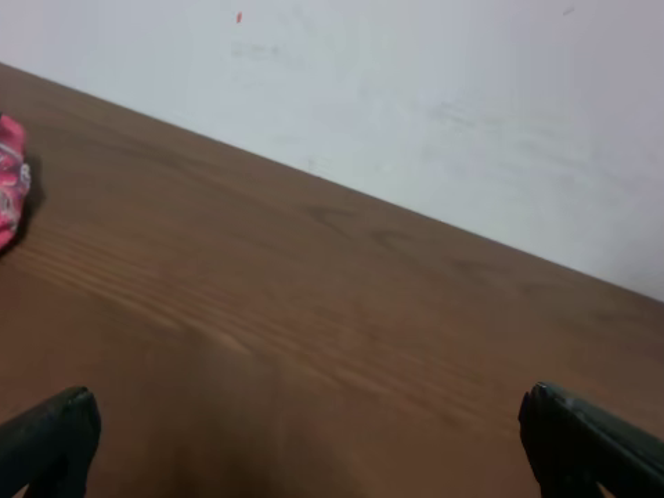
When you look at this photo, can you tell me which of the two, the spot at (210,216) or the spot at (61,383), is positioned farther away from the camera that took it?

The spot at (210,216).

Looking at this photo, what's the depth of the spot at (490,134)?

595 mm.

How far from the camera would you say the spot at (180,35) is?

577 mm.

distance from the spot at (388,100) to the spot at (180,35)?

285 mm.

